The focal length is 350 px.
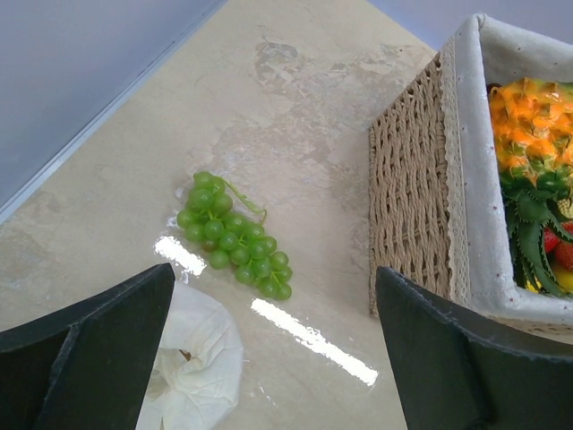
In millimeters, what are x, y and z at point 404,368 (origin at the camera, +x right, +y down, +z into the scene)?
(36, 49, 113)

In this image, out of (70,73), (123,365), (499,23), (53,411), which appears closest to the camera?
(53,411)

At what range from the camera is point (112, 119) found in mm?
372

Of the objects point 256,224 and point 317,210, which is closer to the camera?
point 256,224

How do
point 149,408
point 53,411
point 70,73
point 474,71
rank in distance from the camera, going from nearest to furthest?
point 53,411
point 149,408
point 474,71
point 70,73

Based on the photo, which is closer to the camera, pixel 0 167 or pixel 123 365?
pixel 123 365

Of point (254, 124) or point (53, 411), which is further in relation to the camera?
point (254, 124)

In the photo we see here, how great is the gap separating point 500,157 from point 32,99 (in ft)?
1.333

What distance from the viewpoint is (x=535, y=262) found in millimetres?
263

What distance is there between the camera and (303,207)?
0.402 meters

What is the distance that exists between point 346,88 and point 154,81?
0.244 meters

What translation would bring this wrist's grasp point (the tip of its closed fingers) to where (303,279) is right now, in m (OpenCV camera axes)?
(0.021, 0.042, 0.230)

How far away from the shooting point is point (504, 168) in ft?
0.910

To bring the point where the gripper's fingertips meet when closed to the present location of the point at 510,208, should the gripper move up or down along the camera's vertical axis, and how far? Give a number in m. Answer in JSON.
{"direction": "up", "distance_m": 0.032}

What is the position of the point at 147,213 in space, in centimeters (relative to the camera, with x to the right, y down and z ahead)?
(-14.7, -0.4, 35.3)

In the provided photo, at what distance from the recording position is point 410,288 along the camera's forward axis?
11.4cm

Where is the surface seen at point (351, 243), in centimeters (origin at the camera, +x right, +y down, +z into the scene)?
(6.9, 2.9, 40.5)

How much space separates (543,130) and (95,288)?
404 mm

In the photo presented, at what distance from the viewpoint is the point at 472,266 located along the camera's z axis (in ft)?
0.817

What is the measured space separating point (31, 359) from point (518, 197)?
31.8 centimetres

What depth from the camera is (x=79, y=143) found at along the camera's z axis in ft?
1.173

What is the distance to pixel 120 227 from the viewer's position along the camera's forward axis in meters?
0.343

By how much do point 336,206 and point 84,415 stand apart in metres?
0.350

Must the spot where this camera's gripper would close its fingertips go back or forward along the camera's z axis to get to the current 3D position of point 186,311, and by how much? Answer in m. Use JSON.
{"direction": "forward", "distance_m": 0.081}

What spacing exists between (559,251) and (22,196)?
52.4 centimetres

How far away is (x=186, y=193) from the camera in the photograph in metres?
0.370

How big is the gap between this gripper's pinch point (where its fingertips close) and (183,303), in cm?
11.1
